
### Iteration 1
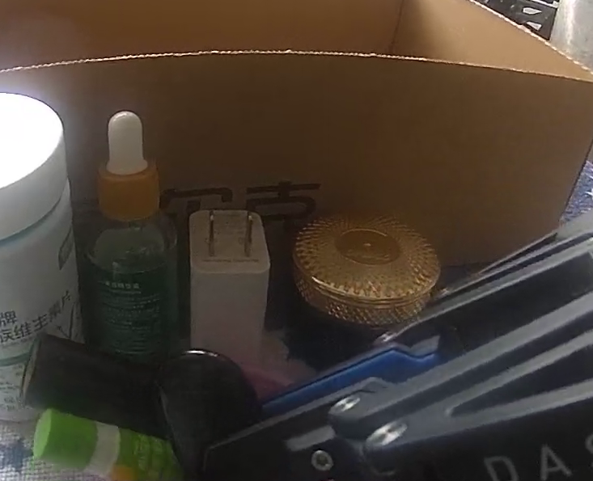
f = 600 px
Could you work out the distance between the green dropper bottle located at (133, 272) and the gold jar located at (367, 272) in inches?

3.3 inches


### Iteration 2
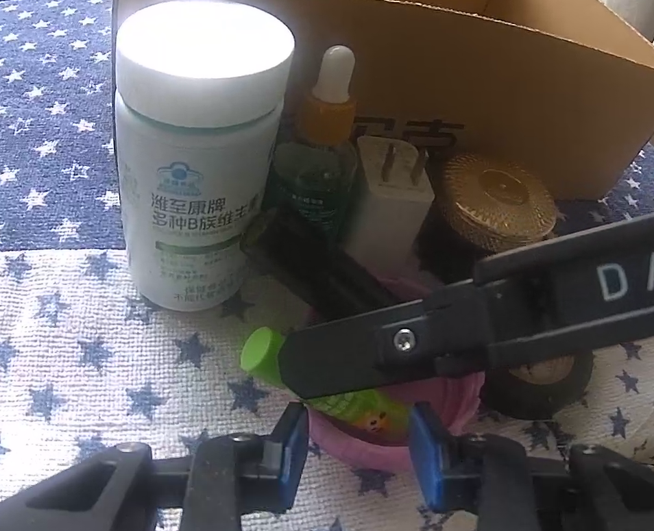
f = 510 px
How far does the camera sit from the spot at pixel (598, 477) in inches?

2.9 inches

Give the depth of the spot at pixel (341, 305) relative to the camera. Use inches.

6.2 inches

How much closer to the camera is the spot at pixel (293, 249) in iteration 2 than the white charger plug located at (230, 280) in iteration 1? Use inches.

2.0 inches

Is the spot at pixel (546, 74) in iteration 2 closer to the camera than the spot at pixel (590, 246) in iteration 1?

No

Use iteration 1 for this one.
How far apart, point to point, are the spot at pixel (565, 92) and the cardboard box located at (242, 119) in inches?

6.2 inches

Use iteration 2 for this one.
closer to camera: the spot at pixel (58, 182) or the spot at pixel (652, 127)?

The spot at pixel (58, 182)

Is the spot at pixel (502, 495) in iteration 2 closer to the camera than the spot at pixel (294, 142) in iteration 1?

Yes

